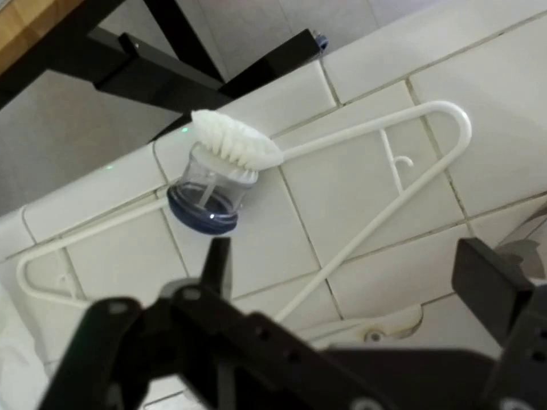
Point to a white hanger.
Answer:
(356, 131)

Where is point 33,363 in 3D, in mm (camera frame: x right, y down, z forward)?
(-237, 156, 408)

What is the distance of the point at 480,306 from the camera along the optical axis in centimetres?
14.3

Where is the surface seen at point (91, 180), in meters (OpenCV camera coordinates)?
(-0.166, -0.022, 0.379)

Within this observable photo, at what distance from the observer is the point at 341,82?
314mm

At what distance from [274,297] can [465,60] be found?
22.6 cm

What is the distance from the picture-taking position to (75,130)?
146.8 cm

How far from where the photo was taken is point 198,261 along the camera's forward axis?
35.8 centimetres

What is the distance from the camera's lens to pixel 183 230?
0.359 m

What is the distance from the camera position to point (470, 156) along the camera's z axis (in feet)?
0.973

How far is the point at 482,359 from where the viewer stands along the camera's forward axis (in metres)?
0.094

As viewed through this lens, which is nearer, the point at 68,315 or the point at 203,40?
the point at 68,315

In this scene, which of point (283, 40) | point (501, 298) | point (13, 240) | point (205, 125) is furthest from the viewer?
point (283, 40)

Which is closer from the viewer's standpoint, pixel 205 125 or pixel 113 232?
pixel 205 125

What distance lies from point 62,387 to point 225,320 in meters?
0.035

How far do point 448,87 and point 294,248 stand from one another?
0.535 ft

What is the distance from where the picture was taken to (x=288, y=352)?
8.6 cm

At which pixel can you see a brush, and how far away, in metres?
[222,171], 0.287 metres

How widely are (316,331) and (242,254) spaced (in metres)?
0.087
